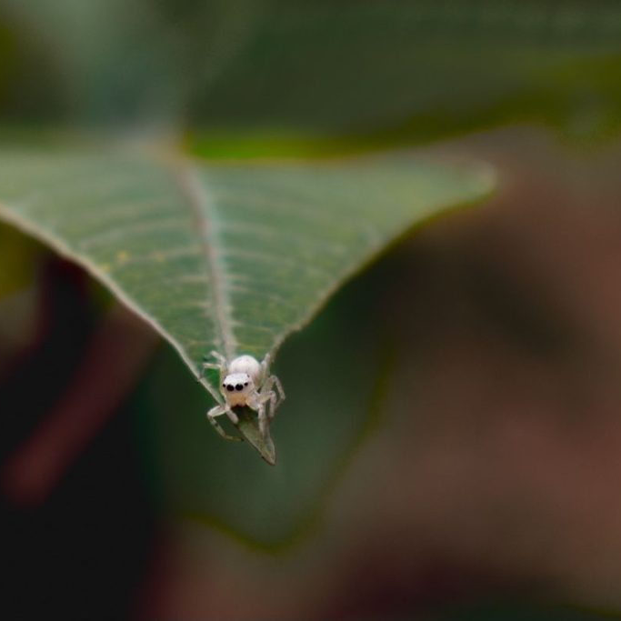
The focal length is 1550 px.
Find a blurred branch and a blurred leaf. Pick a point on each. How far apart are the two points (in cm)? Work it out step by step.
Blurred branch: at (81, 406), depth ≈ 18.0 cm
Blurred leaf: at (195, 226), depth ≈ 12.5 cm
Offset across the image ≈ 2.3 cm
Depth offset = 18.0 − 12.5 = 5.5 cm
Straight-line distance = √(offset across the image² + depth offset²) = √(2.3² + 5.5²) = 6.0 cm
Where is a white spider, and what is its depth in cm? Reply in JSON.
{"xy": [245, 390], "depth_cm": 13.5}
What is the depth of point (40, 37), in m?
0.232
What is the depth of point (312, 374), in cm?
21.1
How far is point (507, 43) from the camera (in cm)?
19.9
